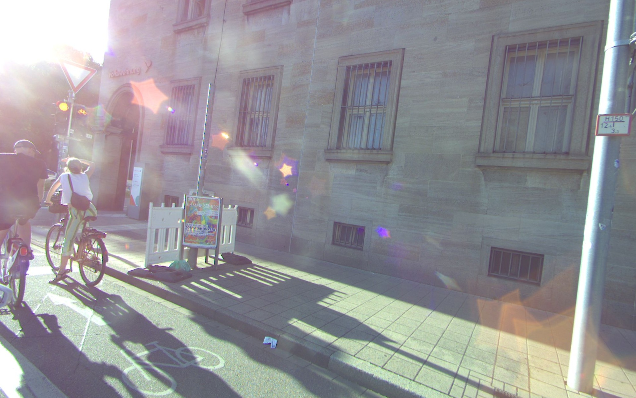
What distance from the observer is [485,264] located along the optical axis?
19.9 feet

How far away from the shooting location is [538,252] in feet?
18.6

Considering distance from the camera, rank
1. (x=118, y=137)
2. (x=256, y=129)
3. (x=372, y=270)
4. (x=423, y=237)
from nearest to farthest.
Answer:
(x=423, y=237)
(x=372, y=270)
(x=256, y=129)
(x=118, y=137)

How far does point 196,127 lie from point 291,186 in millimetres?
4293

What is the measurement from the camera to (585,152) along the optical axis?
17.7 feet

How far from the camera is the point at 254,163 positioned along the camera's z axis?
920cm

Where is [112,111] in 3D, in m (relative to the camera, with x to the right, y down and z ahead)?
(-8.58, -3.85, 13.56)

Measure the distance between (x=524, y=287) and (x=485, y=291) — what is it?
2.10 ft

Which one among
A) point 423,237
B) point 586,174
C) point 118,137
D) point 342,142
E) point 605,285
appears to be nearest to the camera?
point 605,285

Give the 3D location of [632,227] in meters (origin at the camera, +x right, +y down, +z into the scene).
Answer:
(4.80, 0.29, 5.01)

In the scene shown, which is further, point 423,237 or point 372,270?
point 372,270

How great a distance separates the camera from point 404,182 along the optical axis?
696cm

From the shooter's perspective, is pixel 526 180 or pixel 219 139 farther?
pixel 219 139

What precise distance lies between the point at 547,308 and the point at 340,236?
4.22 metres

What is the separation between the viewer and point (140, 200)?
1129 centimetres

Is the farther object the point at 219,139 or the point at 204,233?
the point at 219,139

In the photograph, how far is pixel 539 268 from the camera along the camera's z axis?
18.9 feet

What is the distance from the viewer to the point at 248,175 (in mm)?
9276

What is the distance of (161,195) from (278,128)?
537cm

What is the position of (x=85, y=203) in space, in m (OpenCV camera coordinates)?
(-3.35, -0.07, 4.68)

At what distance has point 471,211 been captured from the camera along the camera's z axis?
246 inches

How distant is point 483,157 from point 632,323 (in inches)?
130

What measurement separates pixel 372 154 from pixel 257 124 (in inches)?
156
